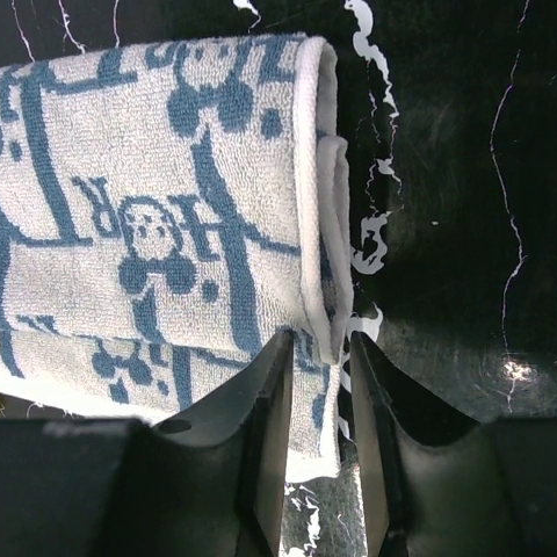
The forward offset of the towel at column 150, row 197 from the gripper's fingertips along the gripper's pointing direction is 3.9cm.
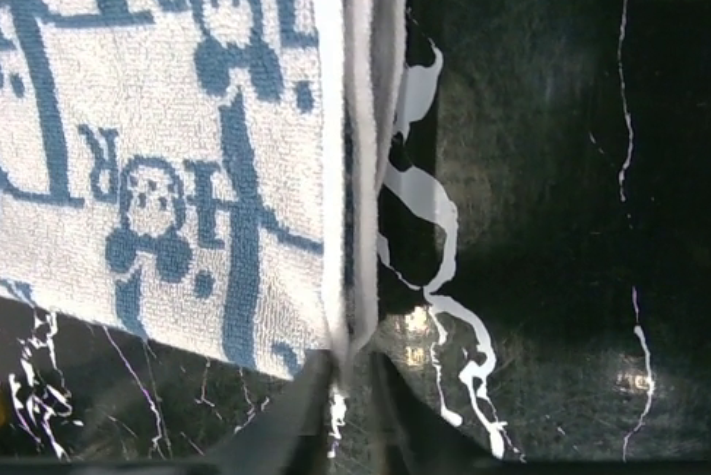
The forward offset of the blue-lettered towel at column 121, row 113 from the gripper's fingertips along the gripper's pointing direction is 6.6cm.
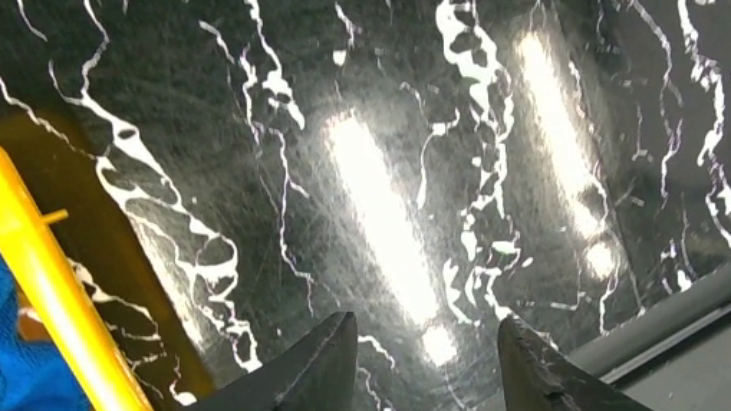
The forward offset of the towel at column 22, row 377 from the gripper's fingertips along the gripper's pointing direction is 1.1cm.
